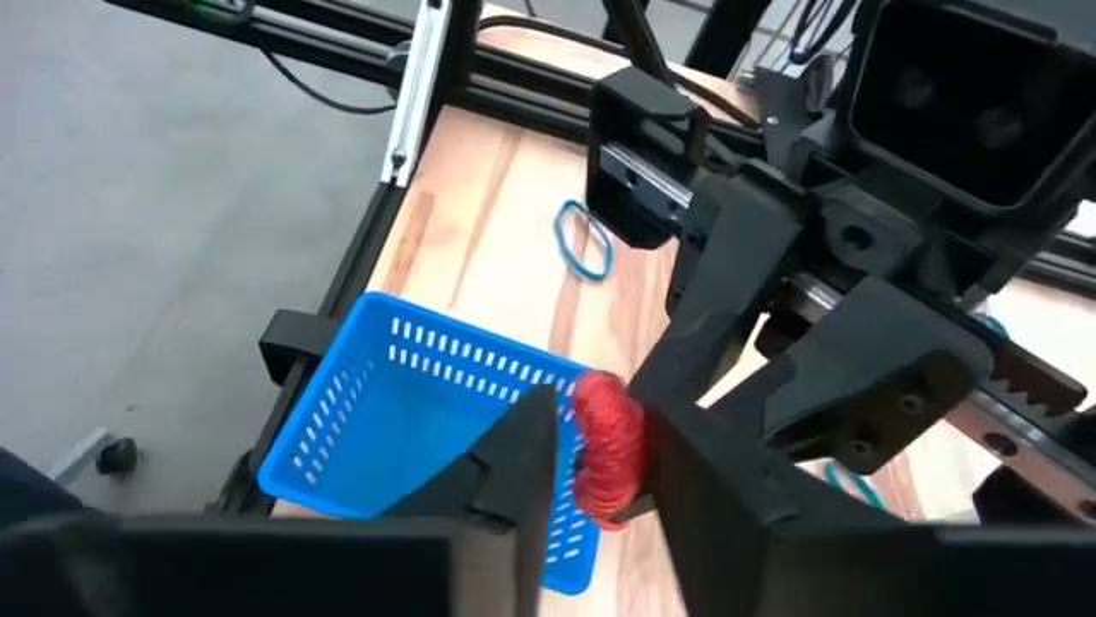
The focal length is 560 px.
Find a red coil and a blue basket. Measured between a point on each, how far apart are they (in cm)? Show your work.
Red coil: pixel (607, 410), depth ≈ 10.0 cm
Blue basket: pixel (420, 377), depth ≈ 33.6 cm
Difference across the image ≈ 9.1 cm
Depth difference = 33.6 - 10.0 = 23.6 cm
Distance = √(difference across the image² + depth difference²) = √(9.1² + 23.6²) = 25.3 cm
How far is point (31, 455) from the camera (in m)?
0.974
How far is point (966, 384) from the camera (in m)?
0.114
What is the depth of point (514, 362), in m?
0.313
